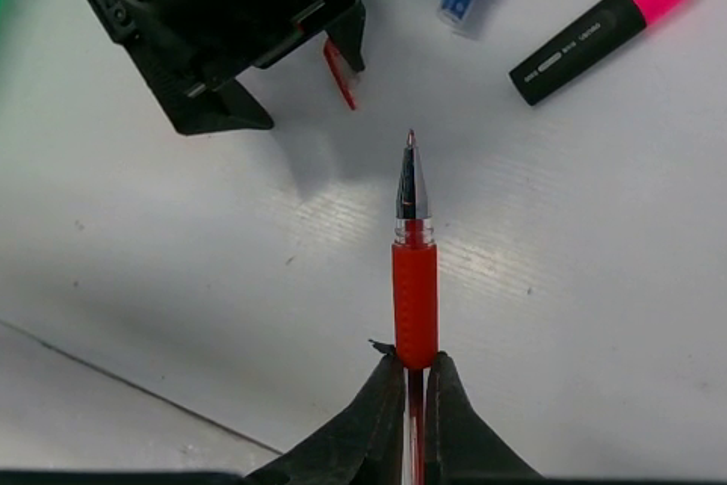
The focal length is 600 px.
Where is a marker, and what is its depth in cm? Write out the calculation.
Location: (634, 5)
Edge pixels: (589, 9), (616, 48)
Size in the image = sqrt((616 - 589)^2 + (48 - 9)^2) = 47 px
Real size ≈ 2.5 cm
Distance from the camera = focal length * real size / size in the image = 600 * 2.5 / 47 = 31.9 cm
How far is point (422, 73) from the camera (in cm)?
35.3
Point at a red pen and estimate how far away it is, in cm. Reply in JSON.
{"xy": [413, 253], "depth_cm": 13.3}
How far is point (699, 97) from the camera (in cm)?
31.2
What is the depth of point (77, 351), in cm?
39.4
